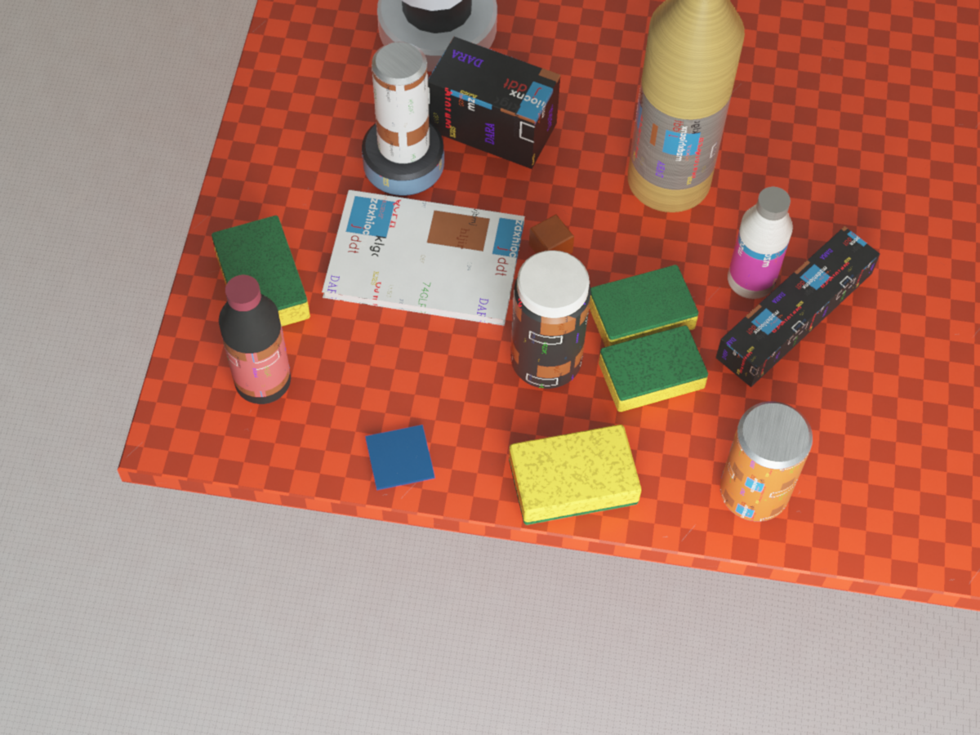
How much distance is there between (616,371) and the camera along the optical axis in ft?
5.111

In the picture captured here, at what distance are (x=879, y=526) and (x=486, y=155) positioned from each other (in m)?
0.560

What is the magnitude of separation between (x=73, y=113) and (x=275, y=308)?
1399mm

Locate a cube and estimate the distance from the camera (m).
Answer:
(551,236), 1.628 m

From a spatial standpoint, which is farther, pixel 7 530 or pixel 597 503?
pixel 7 530

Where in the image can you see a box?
(493, 102)

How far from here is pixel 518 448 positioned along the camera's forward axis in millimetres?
1514

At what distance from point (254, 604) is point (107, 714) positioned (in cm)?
24.9

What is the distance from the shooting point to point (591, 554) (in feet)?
7.732

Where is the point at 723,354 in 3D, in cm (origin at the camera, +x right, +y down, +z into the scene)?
(22.8, -1.3, 158.0)

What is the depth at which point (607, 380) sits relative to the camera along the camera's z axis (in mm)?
1576

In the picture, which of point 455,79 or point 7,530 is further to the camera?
point 7,530

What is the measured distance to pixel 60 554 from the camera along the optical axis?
7.696 ft

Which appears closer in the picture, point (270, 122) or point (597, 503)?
point (597, 503)

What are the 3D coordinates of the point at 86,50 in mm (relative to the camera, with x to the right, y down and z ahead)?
(-694, -547, 2799)

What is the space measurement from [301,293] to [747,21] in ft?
1.995

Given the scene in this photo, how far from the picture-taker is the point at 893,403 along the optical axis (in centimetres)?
157.8

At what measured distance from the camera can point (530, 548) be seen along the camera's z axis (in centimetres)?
236.0

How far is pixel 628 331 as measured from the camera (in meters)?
1.577
